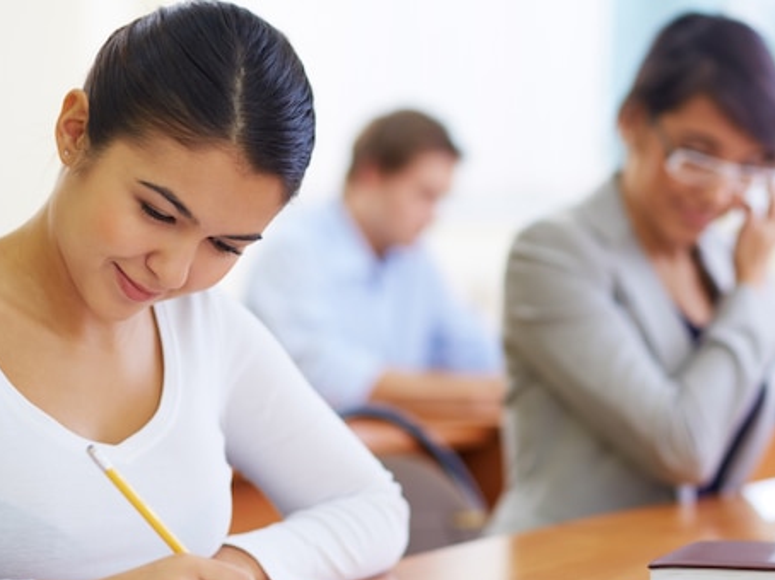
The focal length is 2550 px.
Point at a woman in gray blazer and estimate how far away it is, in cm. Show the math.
Location: (671, 306)
Edges: (635, 505), (728, 19)
Size in the image = √((728 − 635)² + (505 − 19)²) = 495 px
Physical size ≈ 50.6 cm
Depth = focal length × physical size ÷ size in the image = 2550 × 50.6 ÷ 495 = 260.7 cm
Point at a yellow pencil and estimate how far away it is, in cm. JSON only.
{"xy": [154, 521], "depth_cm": 175.6}
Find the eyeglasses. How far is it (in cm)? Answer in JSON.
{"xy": [717, 169], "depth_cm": 256.6}
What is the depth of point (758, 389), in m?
2.683
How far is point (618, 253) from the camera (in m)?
2.634
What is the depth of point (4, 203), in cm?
213.3
